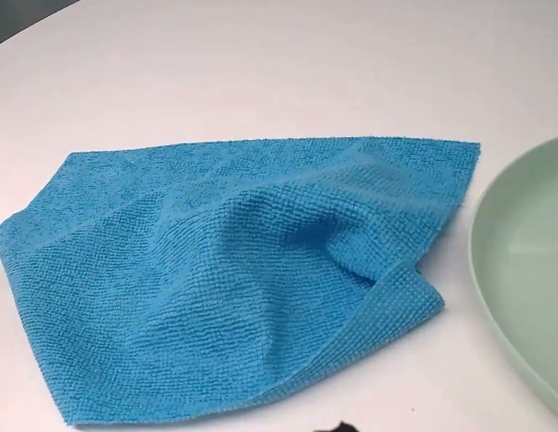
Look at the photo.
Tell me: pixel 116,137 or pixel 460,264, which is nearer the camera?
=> Pixel 460,264.
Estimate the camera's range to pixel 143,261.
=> 279 mm.
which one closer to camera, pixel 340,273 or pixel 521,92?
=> Pixel 340,273.
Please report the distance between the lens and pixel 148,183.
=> 340 mm.
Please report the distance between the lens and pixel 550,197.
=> 259 mm.
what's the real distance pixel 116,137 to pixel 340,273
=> 237 mm.
